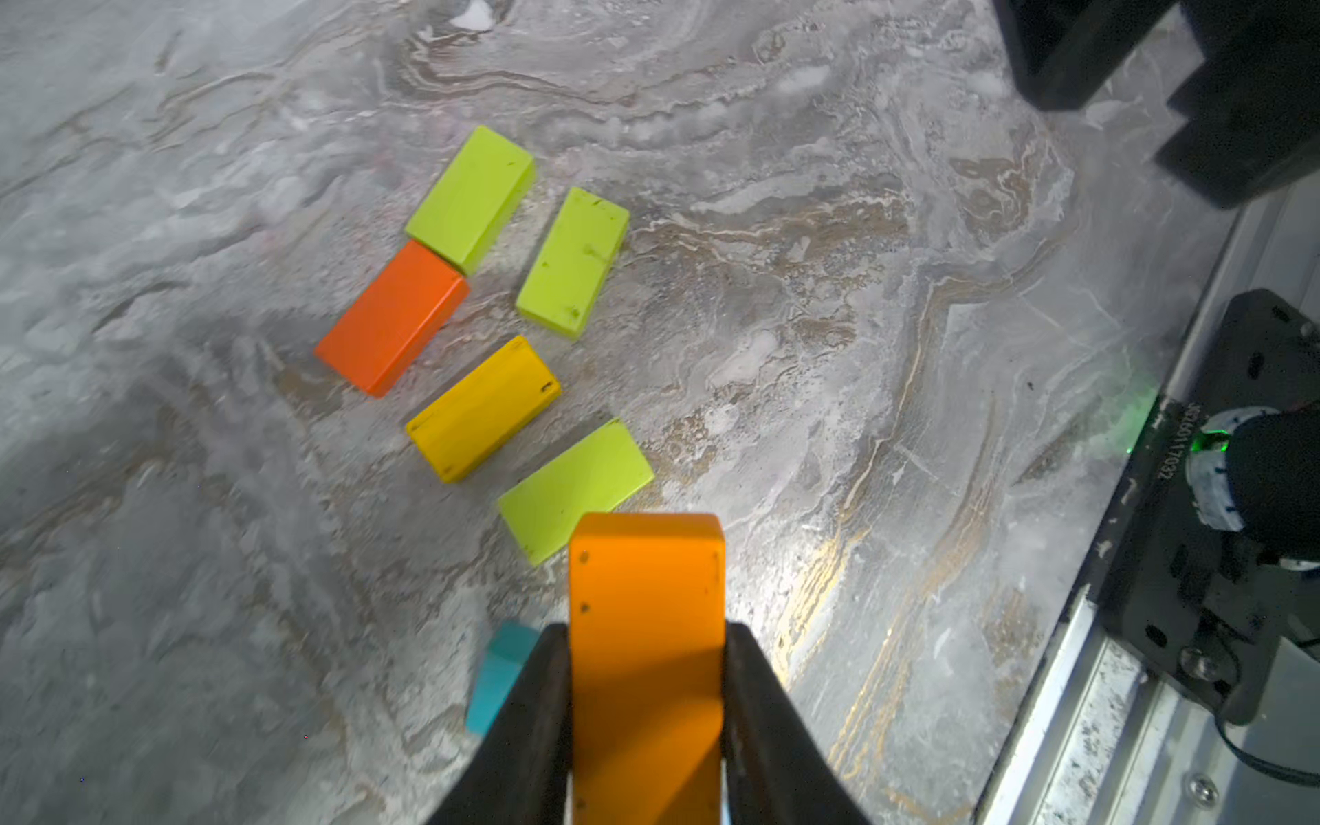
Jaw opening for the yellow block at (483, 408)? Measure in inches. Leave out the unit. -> 1.2
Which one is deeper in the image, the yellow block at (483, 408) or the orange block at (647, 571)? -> yellow block
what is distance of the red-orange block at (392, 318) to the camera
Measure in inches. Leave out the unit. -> 7.6
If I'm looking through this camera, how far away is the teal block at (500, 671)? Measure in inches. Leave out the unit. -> 7.0
